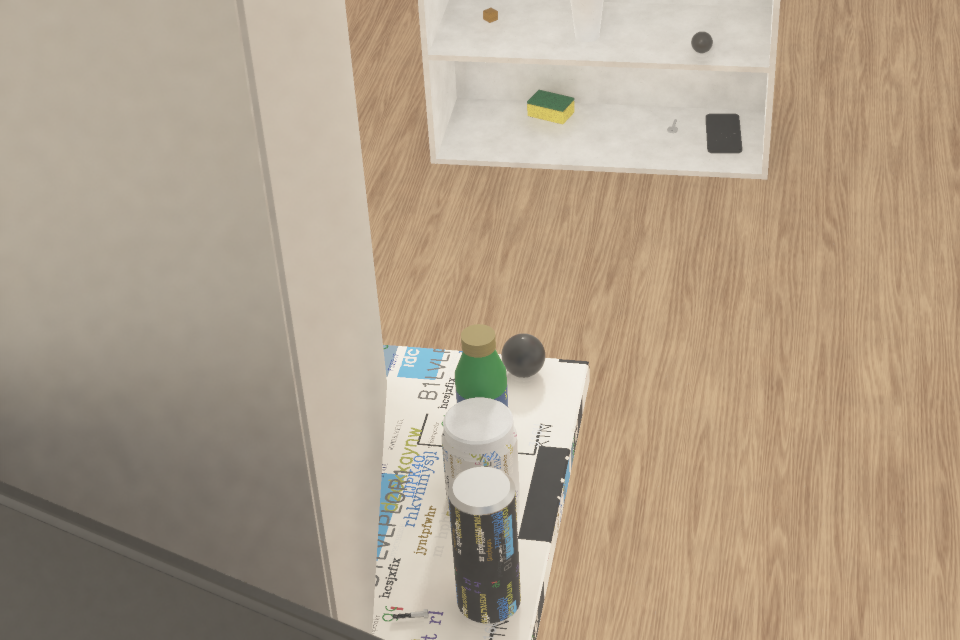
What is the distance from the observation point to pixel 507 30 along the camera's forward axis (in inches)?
130.50

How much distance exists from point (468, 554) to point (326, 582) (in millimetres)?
223

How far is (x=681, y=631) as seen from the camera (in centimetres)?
237.7

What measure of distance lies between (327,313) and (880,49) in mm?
2847

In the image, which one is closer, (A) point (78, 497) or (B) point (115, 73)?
(B) point (115, 73)

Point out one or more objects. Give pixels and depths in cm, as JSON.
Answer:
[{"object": "ball", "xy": [523, 355], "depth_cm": 154.2}]

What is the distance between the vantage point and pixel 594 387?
9.244 feet

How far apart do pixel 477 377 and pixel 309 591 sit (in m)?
0.375

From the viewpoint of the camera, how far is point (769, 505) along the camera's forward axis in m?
2.571

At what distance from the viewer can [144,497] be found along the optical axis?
1.018 m

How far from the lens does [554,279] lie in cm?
307.0

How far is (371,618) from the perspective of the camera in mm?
1325

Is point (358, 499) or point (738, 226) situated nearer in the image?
point (358, 499)

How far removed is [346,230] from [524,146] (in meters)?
2.195

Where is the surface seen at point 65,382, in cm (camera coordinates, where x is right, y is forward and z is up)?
(-24.6, 95.9, -3.7)

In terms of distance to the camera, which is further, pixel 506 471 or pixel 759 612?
pixel 759 612

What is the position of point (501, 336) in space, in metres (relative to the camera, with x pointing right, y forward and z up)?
(0.039, 2.942, -0.030)

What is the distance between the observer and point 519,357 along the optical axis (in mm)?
1542
